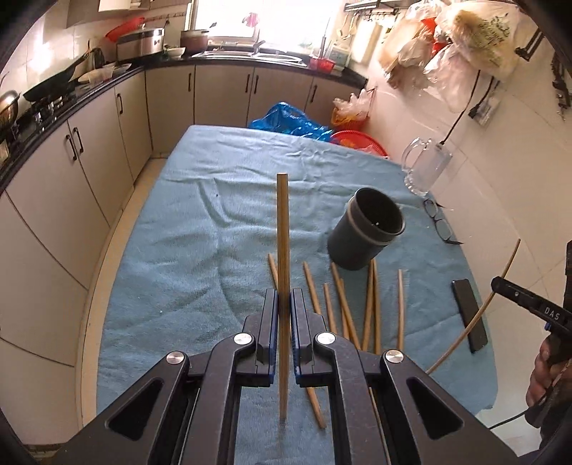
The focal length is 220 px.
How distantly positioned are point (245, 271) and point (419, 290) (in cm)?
29.5

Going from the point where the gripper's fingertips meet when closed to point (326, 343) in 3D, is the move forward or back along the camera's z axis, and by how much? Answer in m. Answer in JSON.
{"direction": "back", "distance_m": 0.055}

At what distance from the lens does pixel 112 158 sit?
858 millimetres

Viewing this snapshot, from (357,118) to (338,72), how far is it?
1.622 feet

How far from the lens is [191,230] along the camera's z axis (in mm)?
298

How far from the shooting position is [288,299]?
115 mm

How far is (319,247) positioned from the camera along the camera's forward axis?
332mm

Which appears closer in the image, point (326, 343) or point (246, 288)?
point (326, 343)

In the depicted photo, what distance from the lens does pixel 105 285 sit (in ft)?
2.703

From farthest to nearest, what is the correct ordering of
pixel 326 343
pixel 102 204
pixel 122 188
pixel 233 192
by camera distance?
pixel 122 188
pixel 102 204
pixel 233 192
pixel 326 343

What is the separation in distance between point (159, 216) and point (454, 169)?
0.843 meters

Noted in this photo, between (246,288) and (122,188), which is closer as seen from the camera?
(246,288)

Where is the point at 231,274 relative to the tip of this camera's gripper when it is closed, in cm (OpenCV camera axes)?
(-6.8, 1.1, 14.3)

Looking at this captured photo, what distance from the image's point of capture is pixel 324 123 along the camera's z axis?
4.407 ft

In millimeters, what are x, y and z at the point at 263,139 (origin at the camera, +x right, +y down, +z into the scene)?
(-51, -237, 488)

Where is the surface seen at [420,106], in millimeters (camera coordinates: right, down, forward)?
(578, -561, 672)

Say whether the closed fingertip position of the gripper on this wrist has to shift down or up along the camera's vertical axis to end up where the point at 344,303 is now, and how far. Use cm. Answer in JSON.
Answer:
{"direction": "down", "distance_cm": 5.0}

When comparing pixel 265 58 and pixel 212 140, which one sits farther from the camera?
pixel 265 58

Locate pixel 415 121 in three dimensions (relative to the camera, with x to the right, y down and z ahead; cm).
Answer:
(56.6, -50.4, 72.7)

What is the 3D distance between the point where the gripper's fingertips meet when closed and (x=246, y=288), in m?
0.146

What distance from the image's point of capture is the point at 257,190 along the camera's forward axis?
1.236ft

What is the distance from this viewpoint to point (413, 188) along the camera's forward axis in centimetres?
51.9

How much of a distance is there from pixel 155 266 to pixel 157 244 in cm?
3.5

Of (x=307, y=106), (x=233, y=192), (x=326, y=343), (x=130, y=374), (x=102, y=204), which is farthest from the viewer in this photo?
(x=307, y=106)

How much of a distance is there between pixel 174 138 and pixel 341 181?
140.4cm

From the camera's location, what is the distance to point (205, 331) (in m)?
0.223

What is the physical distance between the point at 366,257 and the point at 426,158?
14.89 inches
